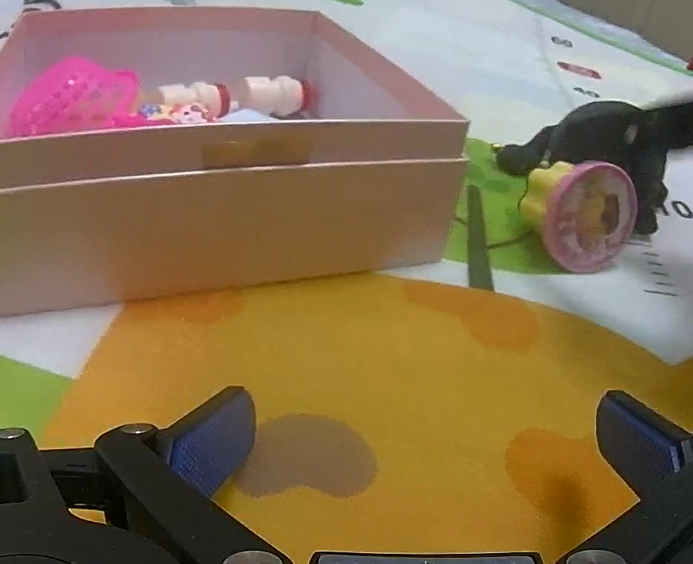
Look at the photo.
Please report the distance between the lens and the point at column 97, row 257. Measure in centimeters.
18.9cm
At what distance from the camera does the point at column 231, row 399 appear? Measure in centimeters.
13.4cm
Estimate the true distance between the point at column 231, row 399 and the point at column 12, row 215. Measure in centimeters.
10.0cm
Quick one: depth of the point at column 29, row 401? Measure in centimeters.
15.7cm
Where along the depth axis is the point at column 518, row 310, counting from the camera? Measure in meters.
0.232m
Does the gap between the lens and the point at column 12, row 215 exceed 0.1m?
yes
